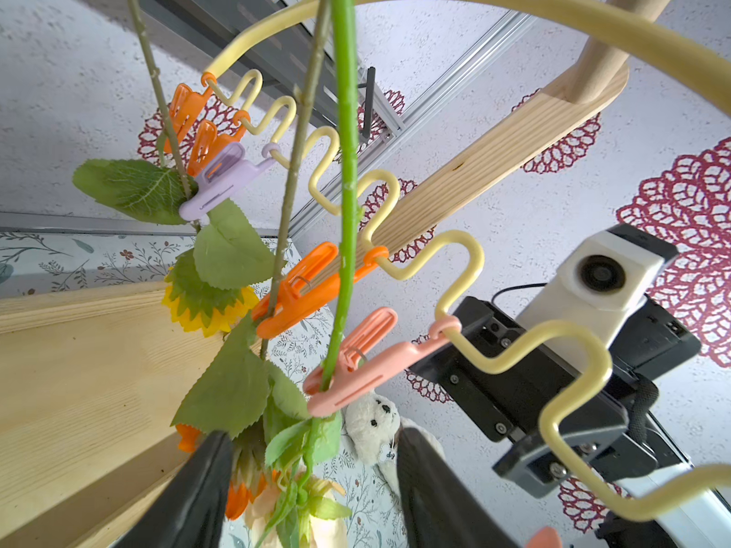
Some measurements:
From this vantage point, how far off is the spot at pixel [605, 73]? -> 0.260 meters
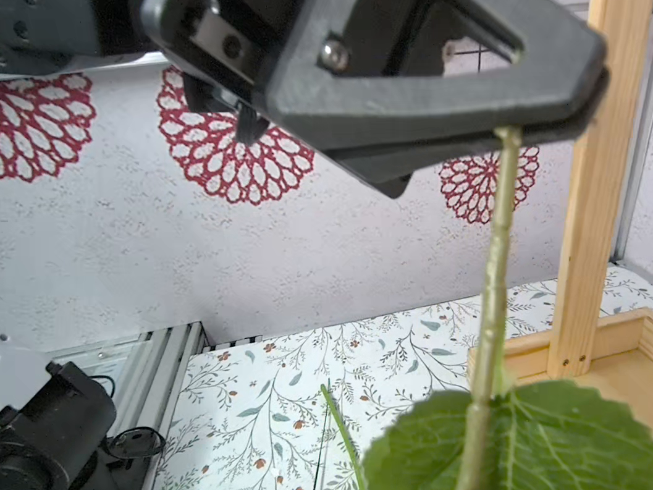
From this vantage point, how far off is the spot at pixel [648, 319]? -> 0.442 meters
